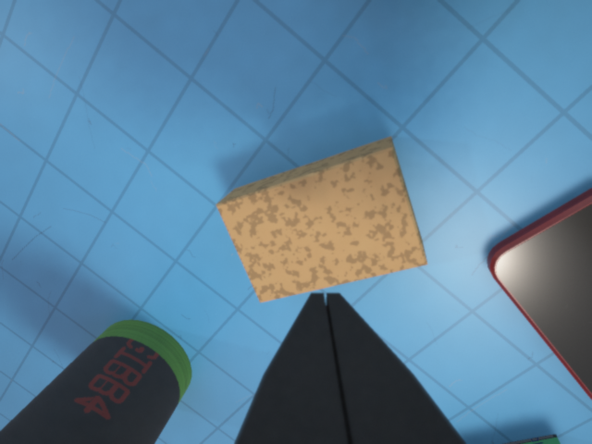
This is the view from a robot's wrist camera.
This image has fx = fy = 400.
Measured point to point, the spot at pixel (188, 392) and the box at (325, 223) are fifteen centimetres apart.
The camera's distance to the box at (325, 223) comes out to fifteen centimetres.
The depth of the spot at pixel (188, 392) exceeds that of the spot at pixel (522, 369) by five centimetres.
